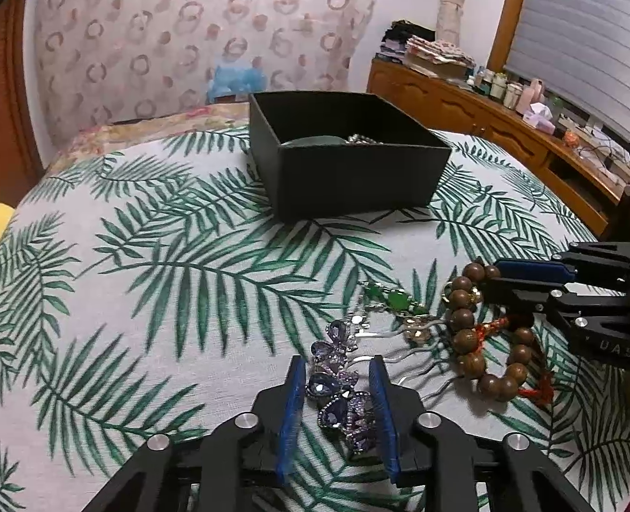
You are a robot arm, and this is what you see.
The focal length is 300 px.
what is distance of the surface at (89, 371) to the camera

111 mm

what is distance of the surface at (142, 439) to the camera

95 mm

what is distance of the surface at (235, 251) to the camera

176 mm

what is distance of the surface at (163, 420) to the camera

103 mm

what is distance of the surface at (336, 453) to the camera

102 mm

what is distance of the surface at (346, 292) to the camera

162 mm

